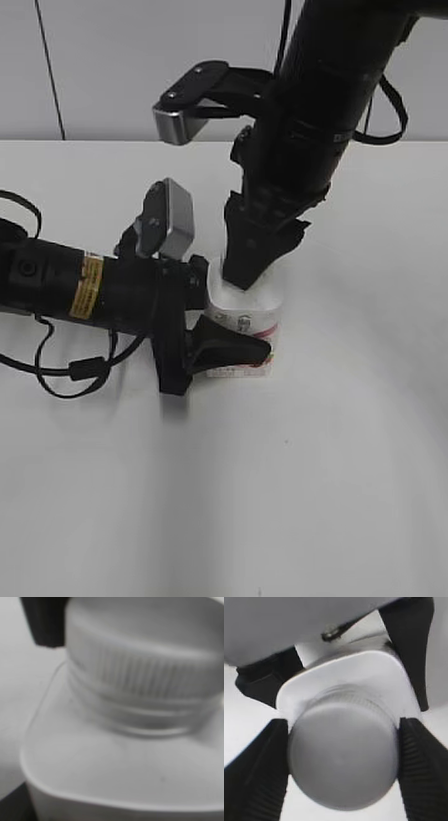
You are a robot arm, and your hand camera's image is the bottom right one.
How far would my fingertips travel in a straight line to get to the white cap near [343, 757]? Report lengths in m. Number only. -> 0.021
